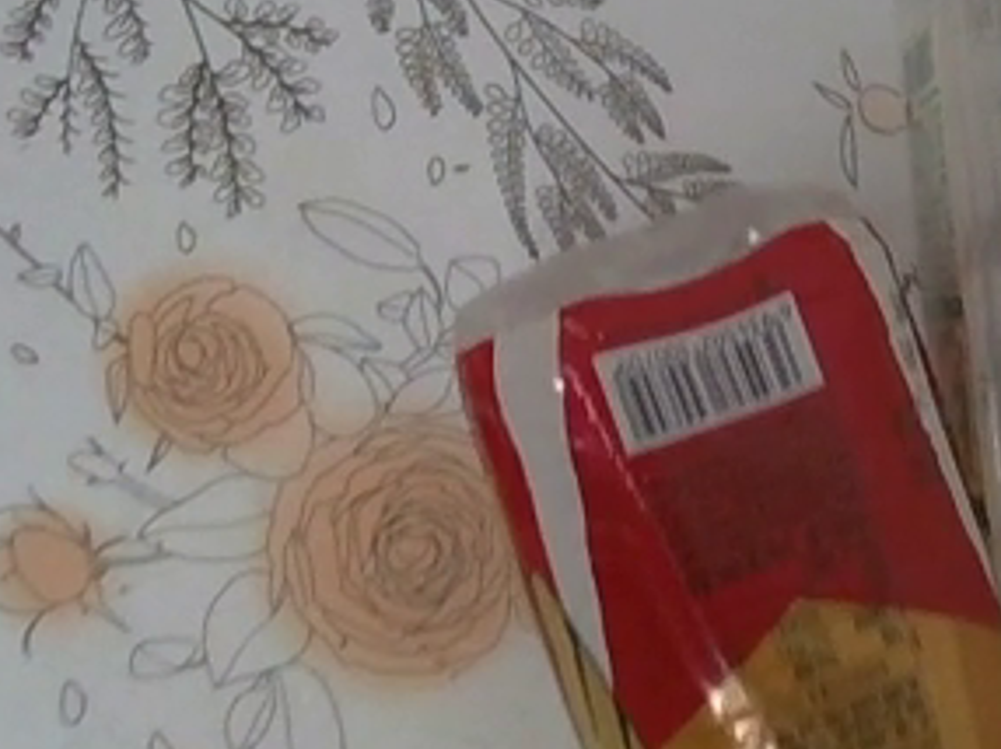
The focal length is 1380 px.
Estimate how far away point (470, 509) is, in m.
0.214
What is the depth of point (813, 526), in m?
0.159
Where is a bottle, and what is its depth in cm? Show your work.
Location: (796, 694)
Edge pixels: (582, 747), (1000, 606)
Size in the image = √((1000 − 582)² + (747 − 606)²) = 441 px
Physical size ≈ 5.3 cm
Depth = focal length × physical size / size in the image = 1380 × 5.3 / 441 = 16.6 cm
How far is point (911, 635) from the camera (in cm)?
16.0
